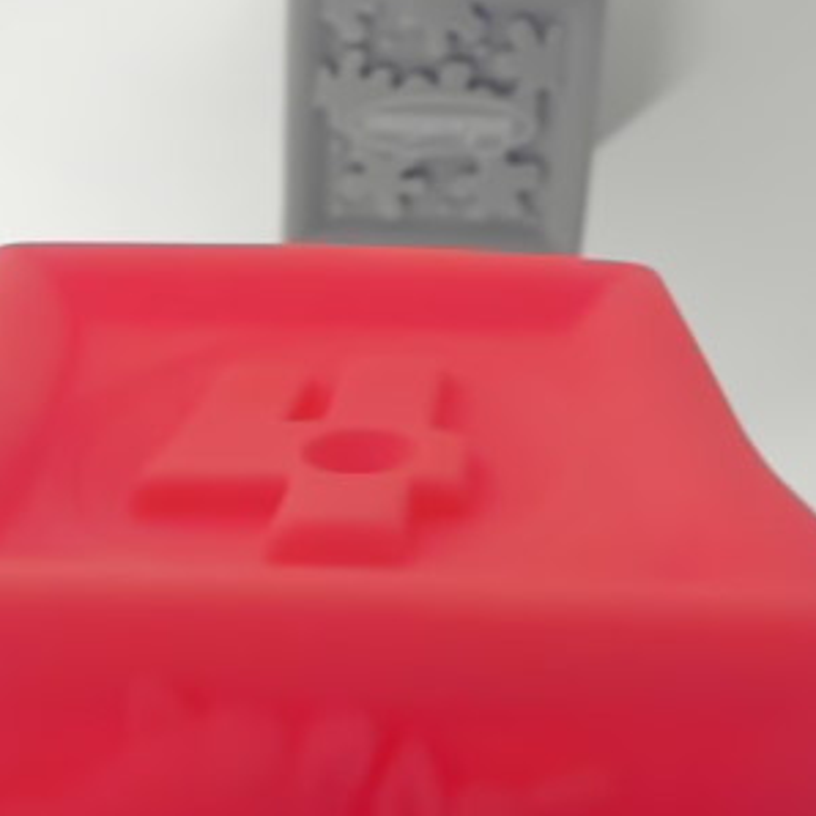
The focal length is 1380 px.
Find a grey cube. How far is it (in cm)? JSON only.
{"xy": [444, 56], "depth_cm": 24.2}
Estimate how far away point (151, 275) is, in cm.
10.6
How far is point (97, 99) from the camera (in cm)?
29.6
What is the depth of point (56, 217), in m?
0.303
